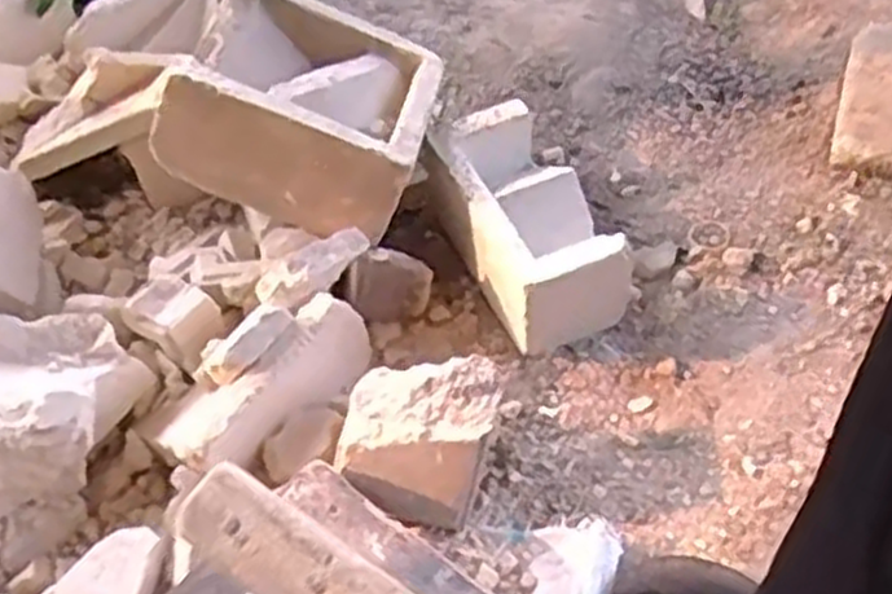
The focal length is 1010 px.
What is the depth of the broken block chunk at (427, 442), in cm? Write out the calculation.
Endpoints: (452, 357), (452, 529)
Real size ~ 12.9 cm
Size in the image = 529 - 357 = 172 px
Distance = focal length * real size / size in the image = 1010 * 12.9 / 172 = 75.8 cm
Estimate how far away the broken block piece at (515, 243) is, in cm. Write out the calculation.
Endpoints: (464, 116), (595, 334)
Real size ~ 22.0 cm
Size in the image = sqrt((595 - 464)**2 + (334 - 116)**2) = 254 px
Distance = focal length * real size / size in the image = 1010 * 22.0 / 254 = 87.5 cm
